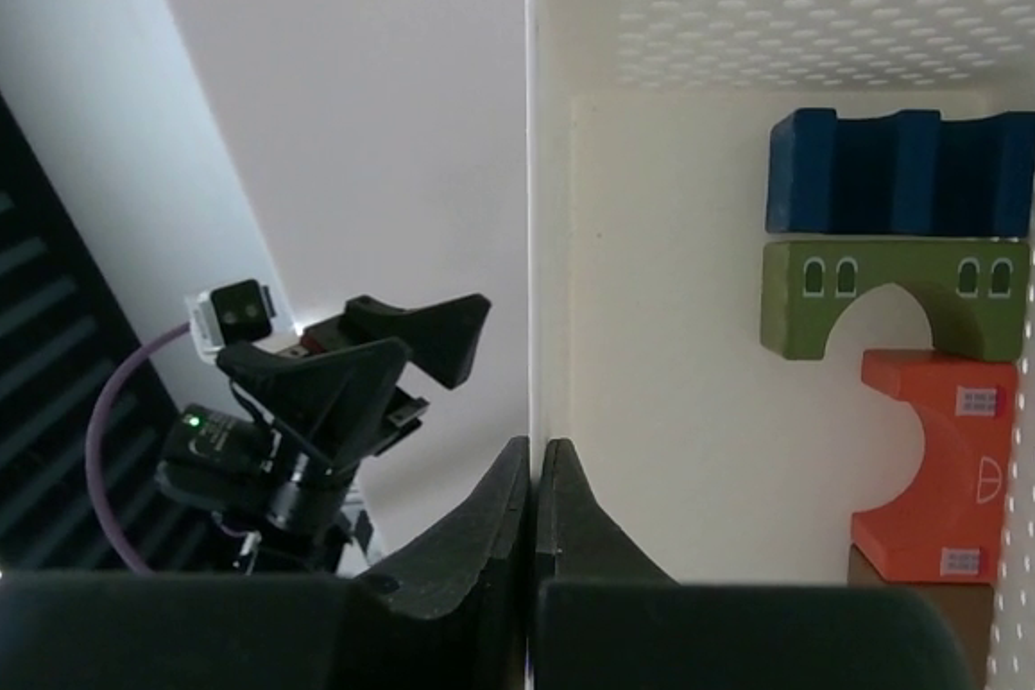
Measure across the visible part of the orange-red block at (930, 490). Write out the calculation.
Real size ≈ 6.8 cm
Opposite edges: (924, 585), (940, 353)
Apparent size = sqrt((940 - 924)^2 + (585 - 353)^2) = 233 px
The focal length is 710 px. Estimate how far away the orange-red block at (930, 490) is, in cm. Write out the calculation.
Distance from the camera = focal length * real size / apparent size = 710 * 6.8 / 233 = 20.7 cm
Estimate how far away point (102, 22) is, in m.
1.658
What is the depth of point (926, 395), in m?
0.198
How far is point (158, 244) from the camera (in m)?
1.926
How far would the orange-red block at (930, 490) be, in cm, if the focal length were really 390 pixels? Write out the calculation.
Distance from the camera = focal length * real size / apparent size = 390 * 6.8 / 233 = 11.4 cm
